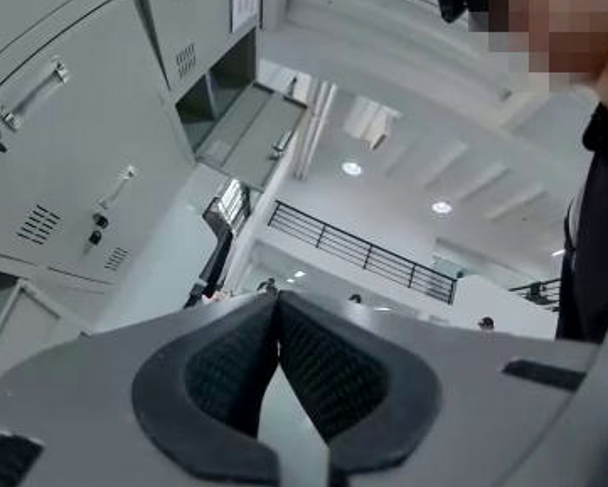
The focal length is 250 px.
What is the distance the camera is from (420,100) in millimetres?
1497

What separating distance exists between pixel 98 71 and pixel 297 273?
6.448 meters

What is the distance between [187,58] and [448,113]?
1.745 m

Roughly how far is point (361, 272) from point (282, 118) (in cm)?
608.3

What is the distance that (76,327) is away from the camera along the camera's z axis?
362 millimetres

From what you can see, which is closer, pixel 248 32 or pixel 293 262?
pixel 248 32

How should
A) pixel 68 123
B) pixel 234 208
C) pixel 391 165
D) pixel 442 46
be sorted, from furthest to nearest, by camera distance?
1. pixel 391 165
2. pixel 234 208
3. pixel 442 46
4. pixel 68 123

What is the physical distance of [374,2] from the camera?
1.142 meters

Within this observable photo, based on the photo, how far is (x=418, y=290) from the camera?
21.664 ft

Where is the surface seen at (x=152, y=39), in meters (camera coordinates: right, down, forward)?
(-0.278, -0.360, 0.314)

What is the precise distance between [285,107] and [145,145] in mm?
576

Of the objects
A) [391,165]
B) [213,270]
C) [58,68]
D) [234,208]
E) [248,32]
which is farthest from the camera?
[391,165]

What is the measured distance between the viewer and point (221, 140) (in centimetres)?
77.2

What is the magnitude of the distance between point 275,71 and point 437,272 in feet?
20.791

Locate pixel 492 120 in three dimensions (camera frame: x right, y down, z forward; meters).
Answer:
(1.410, -0.803, 1.499)

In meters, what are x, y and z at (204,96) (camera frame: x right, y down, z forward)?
(-0.331, -0.477, 0.704)

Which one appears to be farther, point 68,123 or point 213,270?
point 213,270

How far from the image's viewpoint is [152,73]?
0.367 meters

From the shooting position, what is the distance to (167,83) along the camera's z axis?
0.424 m

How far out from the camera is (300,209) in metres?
6.506

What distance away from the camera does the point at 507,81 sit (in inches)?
51.14

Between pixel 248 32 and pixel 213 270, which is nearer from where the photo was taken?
pixel 248 32

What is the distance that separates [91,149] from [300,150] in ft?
19.517
